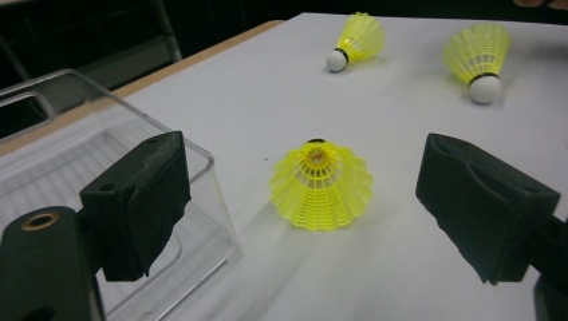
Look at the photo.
Measure the straight-line distance from point (139, 257) to point (519, 265).
A) 5.7 cm
B) 9.1 cm
C) 14.5 cm
Answer: B
Measure the straight-line distance from point (468, 151) to point (144, 197).
A) 8.8 cm
B) 14.7 cm
Answer: A
Measure the straight-line distance from point (406, 31) to point (466, 250).
A) 52.7 cm
B) 75.4 cm
C) 108.0 cm
D) 154.6 cm
Answer: A
In this picture, how far from the camera is point (406, 31)?
A) 194.1 cm
B) 99.5 cm
C) 378.6 cm
D) 51.0 cm
Answer: D
Is the camera more than 3 cm away from point (468, 151)?
A) Yes
B) No
Answer: A
Check: point (144, 197) nearer than 20 cm to camera?
A) No
B) Yes
Answer: B
